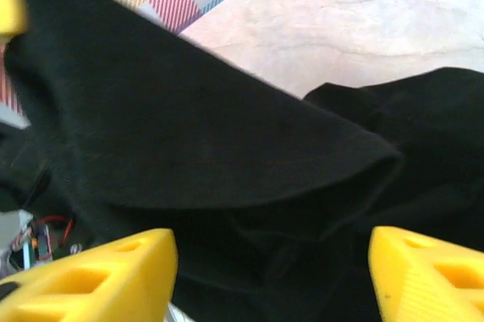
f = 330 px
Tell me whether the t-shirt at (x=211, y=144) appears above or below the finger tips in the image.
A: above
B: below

A

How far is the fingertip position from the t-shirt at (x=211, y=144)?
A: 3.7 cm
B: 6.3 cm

A

